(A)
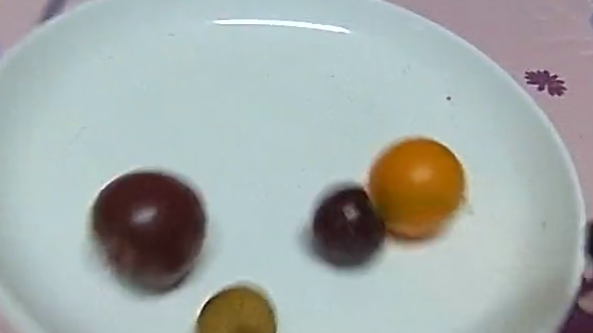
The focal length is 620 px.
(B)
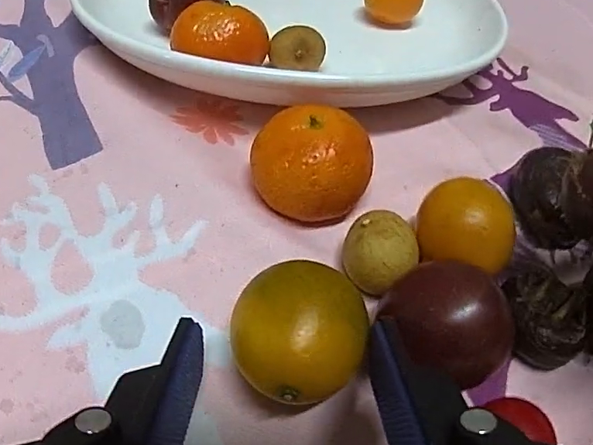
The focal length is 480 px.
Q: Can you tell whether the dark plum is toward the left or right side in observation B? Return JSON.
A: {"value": "right"}
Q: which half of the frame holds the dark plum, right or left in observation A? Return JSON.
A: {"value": "left"}
